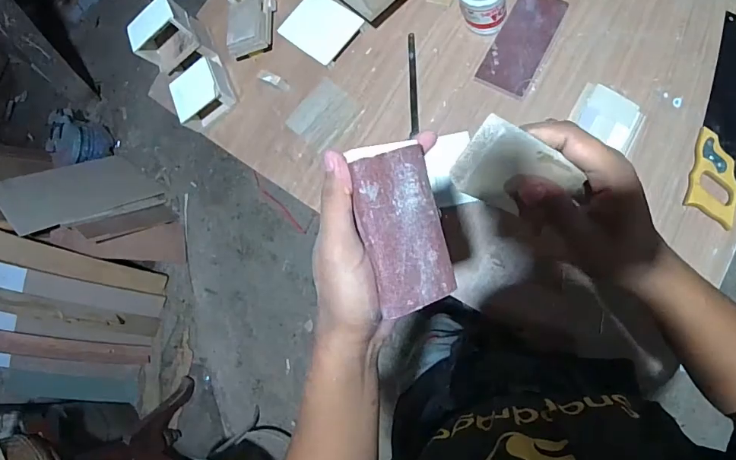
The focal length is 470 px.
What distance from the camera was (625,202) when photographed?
250 millimetres

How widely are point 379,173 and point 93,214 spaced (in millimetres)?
1705

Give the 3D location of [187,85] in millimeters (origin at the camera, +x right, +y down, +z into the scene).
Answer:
(-371, -282, 867)

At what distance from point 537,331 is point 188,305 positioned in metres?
1.480

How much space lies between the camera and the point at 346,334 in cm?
29.9

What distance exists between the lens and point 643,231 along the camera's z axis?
0.834 feet

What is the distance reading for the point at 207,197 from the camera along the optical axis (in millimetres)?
1805

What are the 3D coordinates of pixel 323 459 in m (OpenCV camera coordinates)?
(-0.038, 0.180, 0.335)

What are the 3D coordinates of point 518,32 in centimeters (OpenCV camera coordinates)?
(25.6, -33.9, 72.6)

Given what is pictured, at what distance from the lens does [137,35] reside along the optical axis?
81.7 centimetres

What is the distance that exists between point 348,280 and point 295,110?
641 mm

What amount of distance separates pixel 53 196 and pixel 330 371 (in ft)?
5.867

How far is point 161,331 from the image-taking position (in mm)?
1780

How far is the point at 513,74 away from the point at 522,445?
2.001 ft

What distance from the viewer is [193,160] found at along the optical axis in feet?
6.129

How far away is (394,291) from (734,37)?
32.71 inches

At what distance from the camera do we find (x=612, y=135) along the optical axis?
25.25 inches

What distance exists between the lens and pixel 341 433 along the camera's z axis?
328 millimetres
